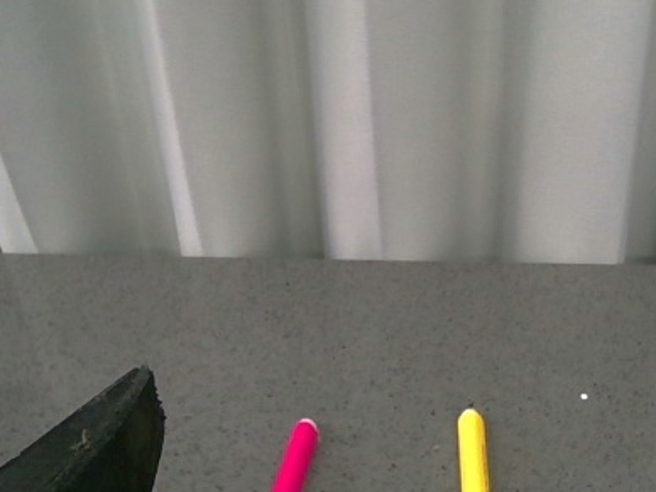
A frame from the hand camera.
As far as I can tell, pixel column 470, row 484 is 16 inches from the camera.
Looking through the camera, pixel column 159, row 411 is about 4 inches away.
Pixel column 497, row 163 lies at roughly 24 inches from the camera.
Looking at pixel column 181, row 443 and pixel column 442, row 93, what sits nearer the lens is pixel column 181, row 443.
The estimated depth of pixel column 76, row 487 from the camera is 3 inches.
The distance from the camera to pixel column 335, row 75 is 22 inches.
